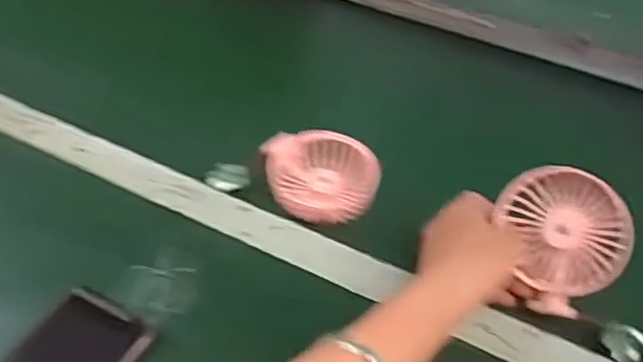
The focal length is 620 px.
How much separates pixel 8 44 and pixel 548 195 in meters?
1.170

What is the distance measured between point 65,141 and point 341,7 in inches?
17.63

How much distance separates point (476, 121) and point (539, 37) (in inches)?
5.13

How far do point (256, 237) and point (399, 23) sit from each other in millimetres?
447

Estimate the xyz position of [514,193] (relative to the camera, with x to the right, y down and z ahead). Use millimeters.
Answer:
(142, 9, 459)

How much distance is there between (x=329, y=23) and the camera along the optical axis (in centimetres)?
88.9

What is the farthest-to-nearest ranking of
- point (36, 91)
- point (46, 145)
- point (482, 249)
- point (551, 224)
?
point (36, 91) → point (46, 145) → point (551, 224) → point (482, 249)

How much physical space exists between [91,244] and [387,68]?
0.498 metres

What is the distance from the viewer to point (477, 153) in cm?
80.7

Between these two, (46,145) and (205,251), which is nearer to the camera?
(205,251)

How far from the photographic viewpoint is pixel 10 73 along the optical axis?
1.272 m

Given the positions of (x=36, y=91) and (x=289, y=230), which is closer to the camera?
(x=289, y=230)

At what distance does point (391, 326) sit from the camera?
0.370 metres

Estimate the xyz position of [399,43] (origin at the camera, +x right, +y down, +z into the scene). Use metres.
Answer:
(0.106, -0.187, 0.845)

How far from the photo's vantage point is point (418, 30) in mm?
825

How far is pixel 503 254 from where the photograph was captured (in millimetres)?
412

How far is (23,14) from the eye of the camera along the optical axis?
124.2 centimetres

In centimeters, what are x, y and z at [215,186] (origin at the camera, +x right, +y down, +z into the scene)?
(-9.4, 0.5, 54.9)

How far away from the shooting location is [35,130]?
0.585m

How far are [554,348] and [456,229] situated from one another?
4.91 inches

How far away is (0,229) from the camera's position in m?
0.508

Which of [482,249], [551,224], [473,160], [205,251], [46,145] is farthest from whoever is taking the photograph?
[473,160]

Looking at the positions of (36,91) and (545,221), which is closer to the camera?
(545,221)
